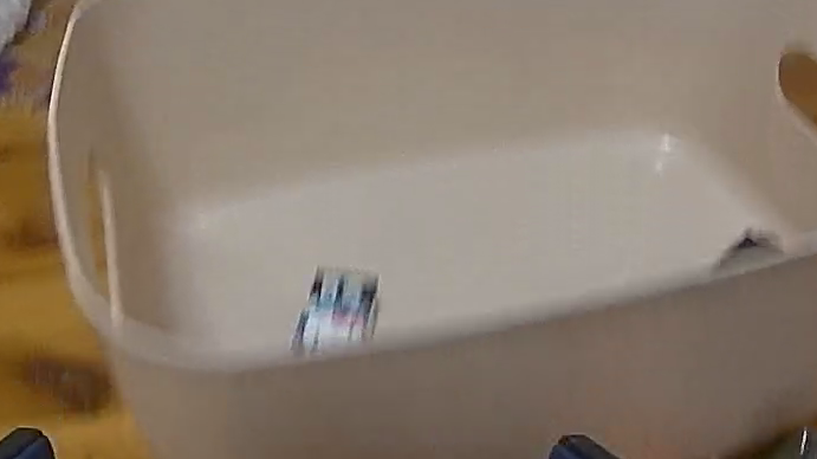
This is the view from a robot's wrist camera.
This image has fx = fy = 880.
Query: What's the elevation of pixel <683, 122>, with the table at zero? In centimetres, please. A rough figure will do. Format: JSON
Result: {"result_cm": 2}
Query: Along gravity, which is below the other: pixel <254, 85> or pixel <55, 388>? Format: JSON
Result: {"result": "pixel <55, 388>"}
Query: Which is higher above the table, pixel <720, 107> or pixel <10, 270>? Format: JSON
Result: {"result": "pixel <720, 107>"}
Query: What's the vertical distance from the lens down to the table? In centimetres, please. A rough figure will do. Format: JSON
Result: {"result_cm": 25}
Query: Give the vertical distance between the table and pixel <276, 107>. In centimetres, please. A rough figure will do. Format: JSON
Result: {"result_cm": 5}
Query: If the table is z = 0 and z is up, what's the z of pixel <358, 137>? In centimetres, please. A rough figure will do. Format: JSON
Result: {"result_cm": 3}
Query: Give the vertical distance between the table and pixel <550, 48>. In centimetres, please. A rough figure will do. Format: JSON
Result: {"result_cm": 6}
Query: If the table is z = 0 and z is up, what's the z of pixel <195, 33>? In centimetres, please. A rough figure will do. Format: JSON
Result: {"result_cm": 9}
